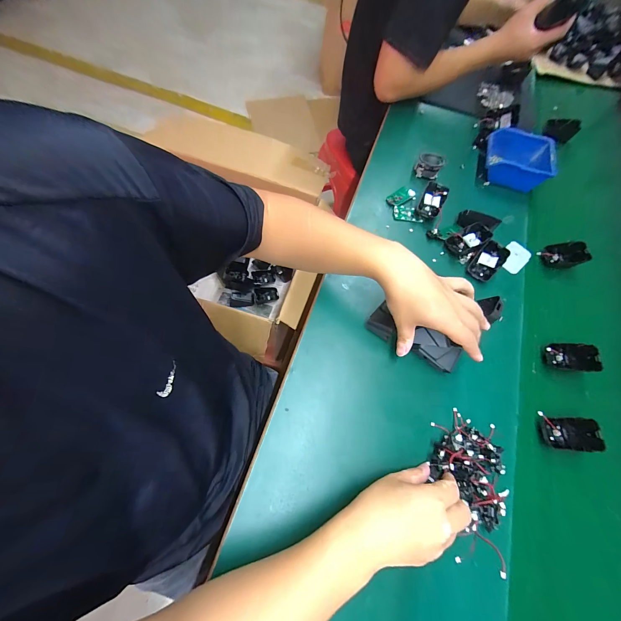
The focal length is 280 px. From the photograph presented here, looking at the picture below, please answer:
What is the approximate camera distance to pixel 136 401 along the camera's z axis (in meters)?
0.25

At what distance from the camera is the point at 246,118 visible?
4.688 feet

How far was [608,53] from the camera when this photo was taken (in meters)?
0.74

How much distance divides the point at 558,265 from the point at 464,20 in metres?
0.60

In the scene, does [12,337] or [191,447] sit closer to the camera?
[12,337]

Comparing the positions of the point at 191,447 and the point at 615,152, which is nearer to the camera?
the point at 191,447

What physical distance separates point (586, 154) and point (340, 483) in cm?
158.0

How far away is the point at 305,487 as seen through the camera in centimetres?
35.5

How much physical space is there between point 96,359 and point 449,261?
1.718 feet

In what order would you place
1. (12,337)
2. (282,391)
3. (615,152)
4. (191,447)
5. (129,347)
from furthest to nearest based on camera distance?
(615,152) > (282,391) > (191,447) > (129,347) > (12,337)

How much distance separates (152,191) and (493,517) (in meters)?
0.51

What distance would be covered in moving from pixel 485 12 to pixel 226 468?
41.97 inches

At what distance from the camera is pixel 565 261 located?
20.67 inches

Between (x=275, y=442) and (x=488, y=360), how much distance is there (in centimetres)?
36.1

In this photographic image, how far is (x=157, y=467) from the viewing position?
0.977 ft

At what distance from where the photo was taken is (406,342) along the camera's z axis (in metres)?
0.39

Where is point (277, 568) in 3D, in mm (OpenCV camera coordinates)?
(-32, 254, 275)

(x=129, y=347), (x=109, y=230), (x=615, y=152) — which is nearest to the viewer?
(x=109, y=230)

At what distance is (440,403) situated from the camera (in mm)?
416

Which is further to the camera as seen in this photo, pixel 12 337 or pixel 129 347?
pixel 129 347

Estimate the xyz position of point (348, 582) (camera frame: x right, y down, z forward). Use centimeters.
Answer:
(3.6, 25.7, 26.4)

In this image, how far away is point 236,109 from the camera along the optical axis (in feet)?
4.56

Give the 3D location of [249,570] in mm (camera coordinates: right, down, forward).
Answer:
(-62, 262, 281)
